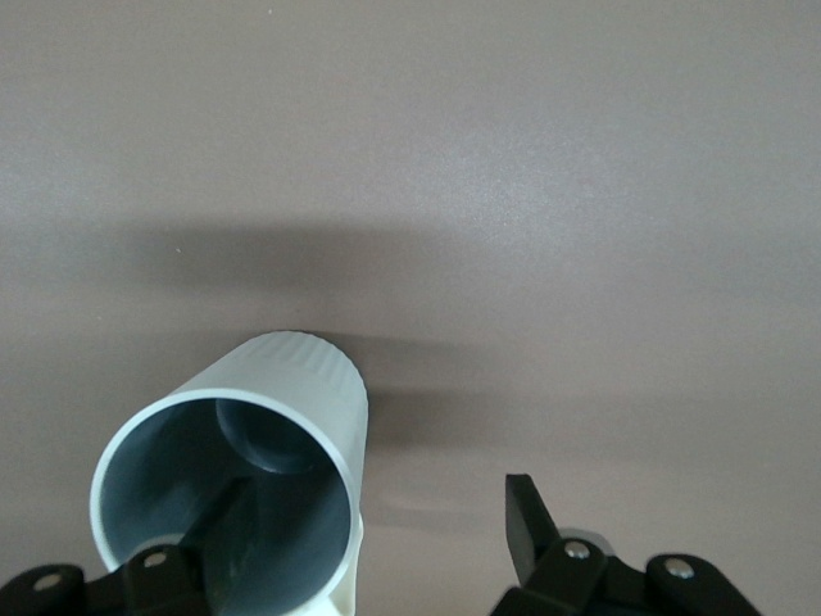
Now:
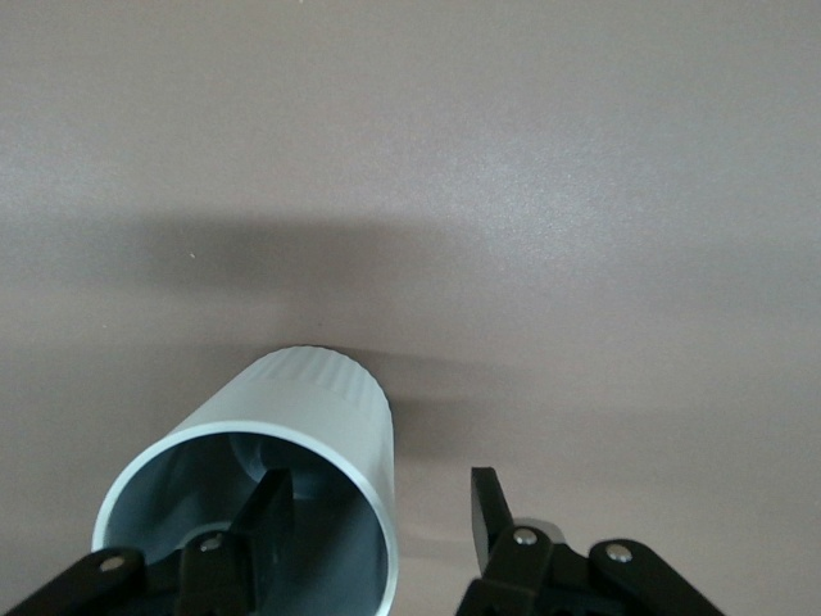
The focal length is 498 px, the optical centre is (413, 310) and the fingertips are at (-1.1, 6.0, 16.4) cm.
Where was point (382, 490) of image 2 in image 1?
[354, 468]
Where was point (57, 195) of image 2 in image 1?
[51, 198]
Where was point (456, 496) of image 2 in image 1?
[435, 469]
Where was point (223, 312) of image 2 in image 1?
[210, 302]
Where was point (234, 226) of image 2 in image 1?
[216, 222]
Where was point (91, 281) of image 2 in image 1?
[86, 277]
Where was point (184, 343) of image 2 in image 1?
[173, 331]
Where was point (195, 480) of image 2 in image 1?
[184, 452]
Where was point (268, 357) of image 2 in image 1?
[253, 340]
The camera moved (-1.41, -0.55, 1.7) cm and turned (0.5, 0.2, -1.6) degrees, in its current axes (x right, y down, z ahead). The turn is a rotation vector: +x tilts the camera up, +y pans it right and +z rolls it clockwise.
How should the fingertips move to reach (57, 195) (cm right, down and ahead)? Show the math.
In image 1: (51, 198)
Lens distortion: small
Without the rotation = (51, 198) rotated by (-0.5, -0.2, 1.6) degrees = (52, 192)
Parallax in x = 52 - 57 = -5 px, too small to triangulate
Depth ≈ 21.0 cm
Right of the camera ≈ -15.2 cm
Down from the camera ≈ -4.9 cm
From the fingertips = (right, down, depth) - fingertips = (-15.2, -4.9, 21.0) - (-1.1, 6.0, 16.4) = (-14.1, -10.9, 4.6) cm
Between the fingers? no
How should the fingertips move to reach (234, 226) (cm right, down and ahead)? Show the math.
In image 1: (216, 222)
Lens distortion: small
Without the rotation = (216, 222) rotated by (-0.5, -0.2, 1.6) degrees = (217, 221)
Parallax in x = 217 - 234 = -17 px
Pixels from centre = 217 - 413 = -196 px
Depth = (focal length * move right - pixels from centre * move ahead) / parallax = (498 * (-1.41) - (-196) * 1.7) / (-17) = (-702.18 - (-333.2)) / (-17) = -368.98 / (-17) = 21.7 cm
Right of the camera = (x - centre x) * depth / focal length = (234 - 413) * 21.7 / 498 = -7.8 cm
Down from the camera = (y - centre y) * depth / focal length = (226 - 310) * 21.7 / 498 = -3.7 cm
From the fingertips = (right, down, depth) - fingertips = (-7.8, -3.7, 21.7) - (-1.1, 6.0, 16.4) = (-6.7, -9.7, 5.3) cm
Between the fingers? no
